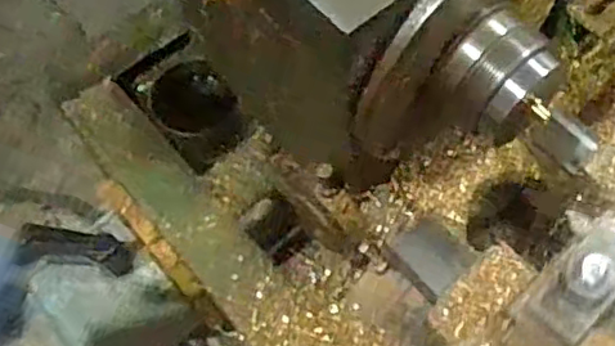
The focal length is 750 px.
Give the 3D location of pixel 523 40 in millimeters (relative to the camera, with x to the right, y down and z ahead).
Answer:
(109, -67, 366)

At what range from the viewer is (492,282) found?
41.2 centimetres

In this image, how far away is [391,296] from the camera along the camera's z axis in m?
0.548

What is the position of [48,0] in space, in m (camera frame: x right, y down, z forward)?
(-0.597, -0.403, 1.777)

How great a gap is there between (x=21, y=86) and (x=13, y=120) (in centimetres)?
6.9

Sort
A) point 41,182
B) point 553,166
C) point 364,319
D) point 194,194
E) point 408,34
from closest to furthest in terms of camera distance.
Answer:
1. point 408,34
2. point 553,166
3. point 364,319
4. point 194,194
5. point 41,182

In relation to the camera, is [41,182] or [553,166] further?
[41,182]

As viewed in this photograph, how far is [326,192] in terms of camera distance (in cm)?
45.6

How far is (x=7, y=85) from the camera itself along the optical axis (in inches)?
59.50

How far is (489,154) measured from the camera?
493 mm

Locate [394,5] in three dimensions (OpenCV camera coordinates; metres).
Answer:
(0.038, -0.073, 0.319)

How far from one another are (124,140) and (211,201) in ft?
0.314

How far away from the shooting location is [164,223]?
61.4 centimetres

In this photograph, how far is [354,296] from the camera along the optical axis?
569mm

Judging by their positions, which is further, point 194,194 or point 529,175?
point 194,194

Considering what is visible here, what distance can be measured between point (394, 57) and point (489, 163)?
178mm

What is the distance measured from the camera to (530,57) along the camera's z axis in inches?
14.27

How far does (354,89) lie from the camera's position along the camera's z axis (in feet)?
1.135

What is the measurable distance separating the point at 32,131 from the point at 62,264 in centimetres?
91.7

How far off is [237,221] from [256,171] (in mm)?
46

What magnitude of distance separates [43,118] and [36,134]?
0.036m

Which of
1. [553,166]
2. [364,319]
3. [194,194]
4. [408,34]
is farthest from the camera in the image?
[194,194]
